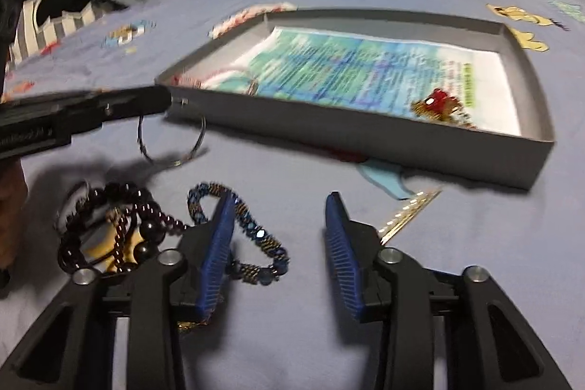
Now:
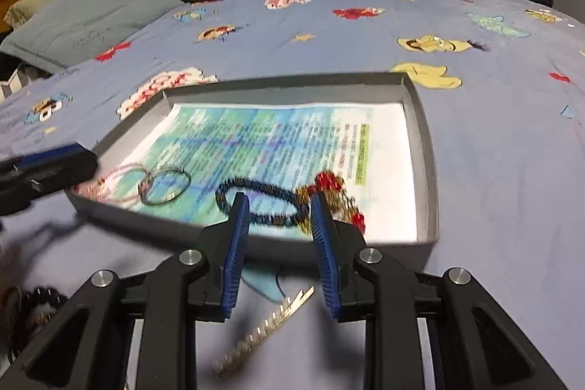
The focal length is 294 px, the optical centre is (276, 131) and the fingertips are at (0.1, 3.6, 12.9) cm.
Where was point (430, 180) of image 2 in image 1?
[538, 101]
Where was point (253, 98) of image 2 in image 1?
[359, 29]
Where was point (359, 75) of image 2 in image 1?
[462, 19]
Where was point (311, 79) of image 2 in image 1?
[418, 16]
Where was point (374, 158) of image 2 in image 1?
[479, 88]
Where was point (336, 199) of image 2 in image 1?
[453, 113]
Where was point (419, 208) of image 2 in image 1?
[524, 128]
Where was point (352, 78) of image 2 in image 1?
[456, 22]
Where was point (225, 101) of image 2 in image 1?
[329, 28]
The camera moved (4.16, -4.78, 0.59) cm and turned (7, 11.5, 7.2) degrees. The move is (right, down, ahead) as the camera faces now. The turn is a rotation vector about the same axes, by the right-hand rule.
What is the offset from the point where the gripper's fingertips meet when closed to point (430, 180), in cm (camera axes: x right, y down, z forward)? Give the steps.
Same point in image 1: (538, 101)
Lens distortion: too large to triangulate
Depth: about 15.5 cm
Right of the camera: about 9.1 cm
Down from the camera: about 2.9 cm
From the fingertips = (right, down, depth) - fingertips = (9.1, 2.9, 15.5) - (0.1, 3.6, 12.9) = (9.0, -0.7, 2.6) cm
Between the fingers? no
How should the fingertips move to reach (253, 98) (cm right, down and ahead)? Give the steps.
Same point in image 1: (359, 29)
Lens distortion: too large to triangulate
Depth: about 32.7 cm
Right of the camera = (x - centre x) * depth / focal length = (253 - 276) * 32.7 / 294 = -2.6 cm
Down from the camera = (y - centre y) * depth / focal length = (98 - 131) * 32.7 / 294 = -3.7 cm
From the fingertips = (right, down, depth) - fingertips = (-2.6, -3.7, 32.7) - (0.1, 3.6, 12.9) = (-2.7, -7.3, 19.8) cm
Between the fingers? no
